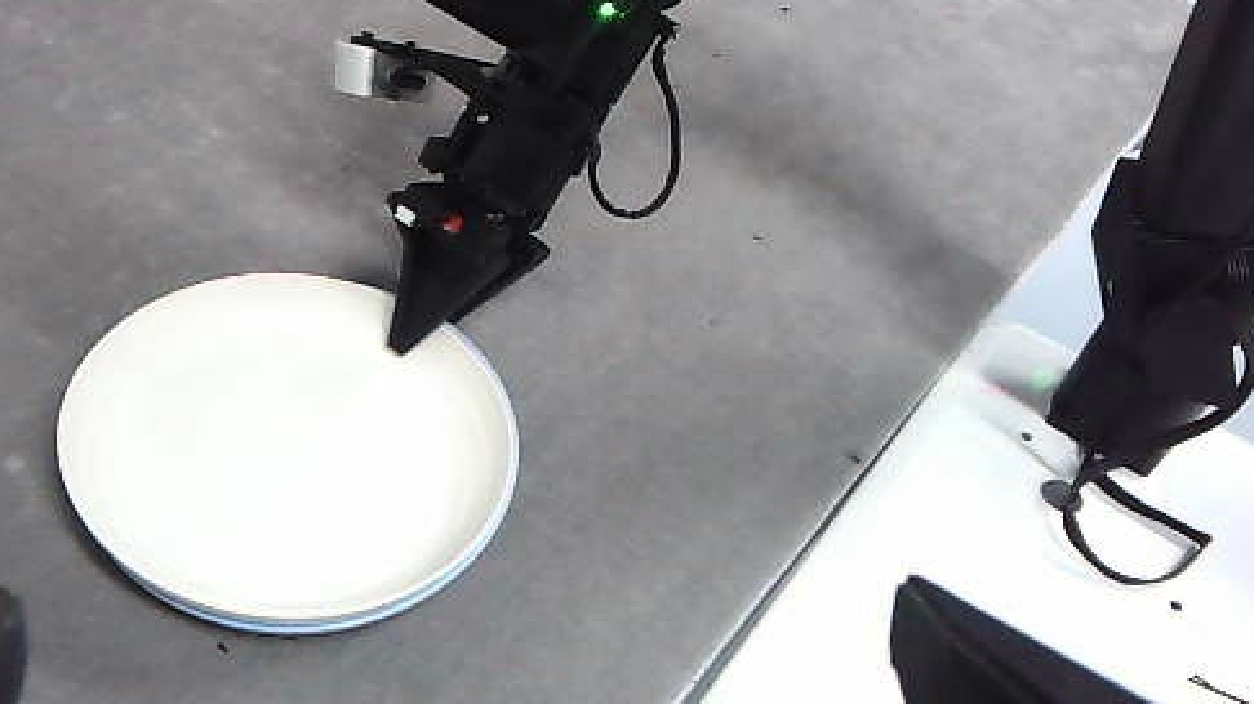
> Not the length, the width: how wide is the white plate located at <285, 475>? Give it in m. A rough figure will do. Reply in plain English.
About 0.21 m.
